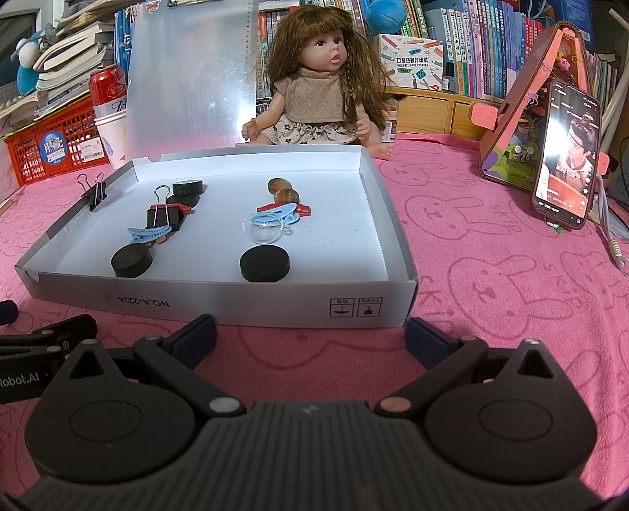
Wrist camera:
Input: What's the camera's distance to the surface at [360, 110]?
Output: about 37 centimeters
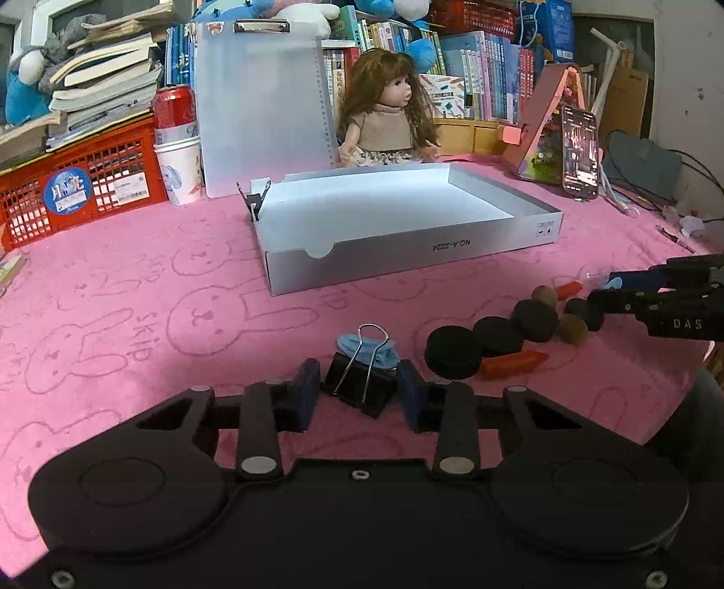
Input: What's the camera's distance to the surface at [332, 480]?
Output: about 6 centimeters
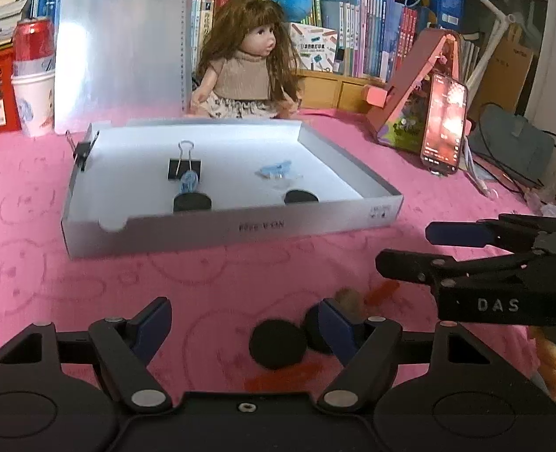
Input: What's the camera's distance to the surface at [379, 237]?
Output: about 31 centimeters
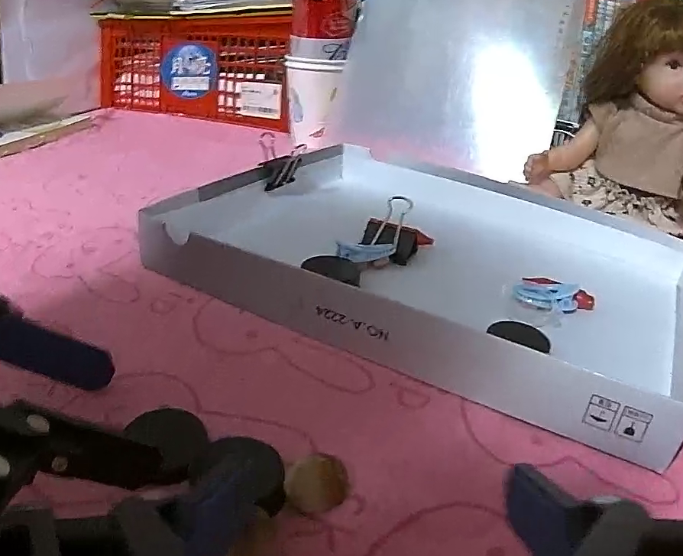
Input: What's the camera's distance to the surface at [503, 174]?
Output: about 51 centimeters
